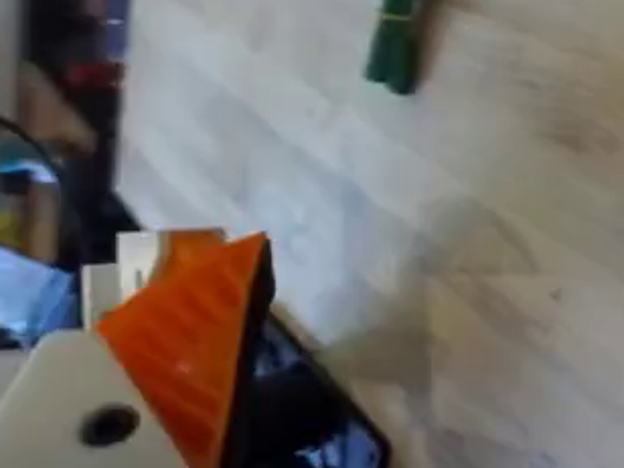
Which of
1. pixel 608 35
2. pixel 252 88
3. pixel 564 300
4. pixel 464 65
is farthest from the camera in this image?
pixel 252 88

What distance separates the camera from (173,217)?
85.4 cm

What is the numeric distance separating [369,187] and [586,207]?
18.9 cm

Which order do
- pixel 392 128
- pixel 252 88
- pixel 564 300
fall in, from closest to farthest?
pixel 564 300 → pixel 392 128 → pixel 252 88

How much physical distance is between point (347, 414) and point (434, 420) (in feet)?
0.304

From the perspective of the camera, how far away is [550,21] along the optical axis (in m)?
0.356

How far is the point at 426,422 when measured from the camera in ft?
1.566

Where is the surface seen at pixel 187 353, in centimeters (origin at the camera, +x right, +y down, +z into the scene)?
(-2.1, 2.1, 13.5)

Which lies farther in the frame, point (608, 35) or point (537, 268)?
point (537, 268)

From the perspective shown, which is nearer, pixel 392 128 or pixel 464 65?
pixel 464 65

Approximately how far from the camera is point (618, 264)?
1.091ft

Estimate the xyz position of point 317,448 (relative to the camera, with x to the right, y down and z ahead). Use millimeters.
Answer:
(5, 167, 585)

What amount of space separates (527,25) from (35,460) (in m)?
0.329

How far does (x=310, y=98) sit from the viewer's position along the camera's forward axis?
570 mm

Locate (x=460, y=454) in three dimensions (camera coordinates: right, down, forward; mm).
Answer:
(91, 136, 449)

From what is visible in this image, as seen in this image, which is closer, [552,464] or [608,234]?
[608,234]

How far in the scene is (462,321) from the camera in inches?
17.19

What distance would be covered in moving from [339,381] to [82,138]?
1184 mm

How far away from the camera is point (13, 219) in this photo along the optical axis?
7.214ft

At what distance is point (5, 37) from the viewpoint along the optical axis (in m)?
2.080

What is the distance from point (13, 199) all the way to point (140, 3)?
1.441 meters

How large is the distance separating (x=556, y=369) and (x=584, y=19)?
0.179 meters

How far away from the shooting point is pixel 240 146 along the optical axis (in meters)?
0.691
